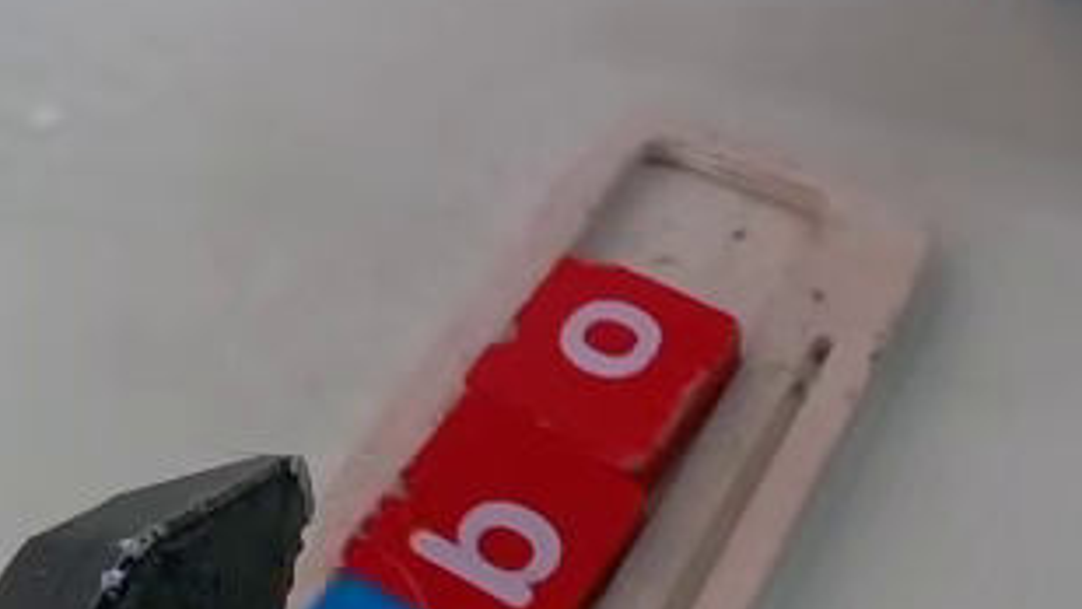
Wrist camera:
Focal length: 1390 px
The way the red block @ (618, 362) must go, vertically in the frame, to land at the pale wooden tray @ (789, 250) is up.
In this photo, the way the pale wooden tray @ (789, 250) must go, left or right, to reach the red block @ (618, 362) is left.
